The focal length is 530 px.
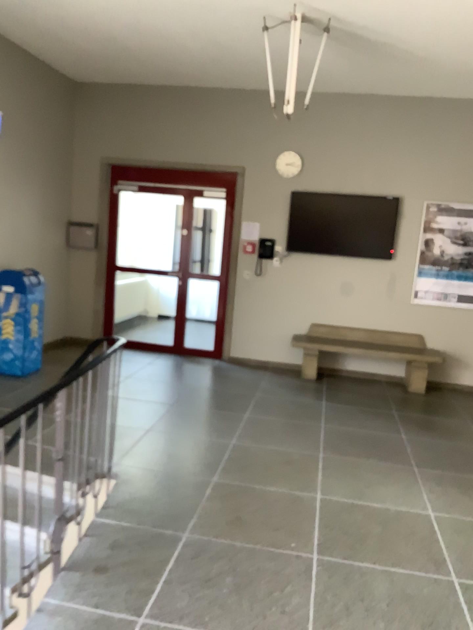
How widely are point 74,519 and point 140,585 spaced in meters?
0.51

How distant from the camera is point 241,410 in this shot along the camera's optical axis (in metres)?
4.89

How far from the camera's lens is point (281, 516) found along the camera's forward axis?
3.08 metres

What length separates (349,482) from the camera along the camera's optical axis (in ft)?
11.8

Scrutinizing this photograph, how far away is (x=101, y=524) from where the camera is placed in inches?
113

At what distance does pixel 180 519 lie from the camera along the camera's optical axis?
2977 millimetres

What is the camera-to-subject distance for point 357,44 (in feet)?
15.4

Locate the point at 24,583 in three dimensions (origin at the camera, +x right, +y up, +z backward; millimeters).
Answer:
(-875, -1143, -2207)

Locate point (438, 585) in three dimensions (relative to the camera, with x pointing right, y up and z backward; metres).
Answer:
(0.98, -1.35, -2.58)

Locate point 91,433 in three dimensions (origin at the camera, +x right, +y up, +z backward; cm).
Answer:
(-76, -66, -281)

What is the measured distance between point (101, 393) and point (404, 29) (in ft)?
12.1

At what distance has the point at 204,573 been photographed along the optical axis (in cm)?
253

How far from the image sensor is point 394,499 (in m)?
3.40

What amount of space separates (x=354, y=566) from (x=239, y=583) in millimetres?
619

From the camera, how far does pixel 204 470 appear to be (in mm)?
3611
